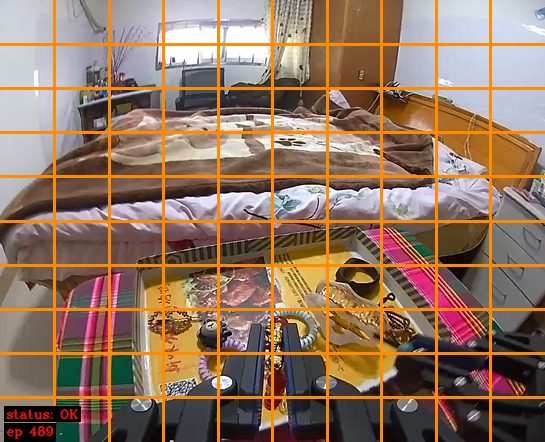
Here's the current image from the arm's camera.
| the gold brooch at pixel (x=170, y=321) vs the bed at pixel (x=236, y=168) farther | the bed |
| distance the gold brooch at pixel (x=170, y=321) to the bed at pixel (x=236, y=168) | 58.3 cm |
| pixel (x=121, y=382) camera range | 19.1 cm |
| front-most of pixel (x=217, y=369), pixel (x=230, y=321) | pixel (x=217, y=369) |
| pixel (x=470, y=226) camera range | 84.6 cm |
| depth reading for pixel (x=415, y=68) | 166.7 cm |
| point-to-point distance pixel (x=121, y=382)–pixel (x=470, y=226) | 117.1 cm |
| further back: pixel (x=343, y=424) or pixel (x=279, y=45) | pixel (x=279, y=45) |
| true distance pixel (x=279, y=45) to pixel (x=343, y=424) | 289.5 cm |
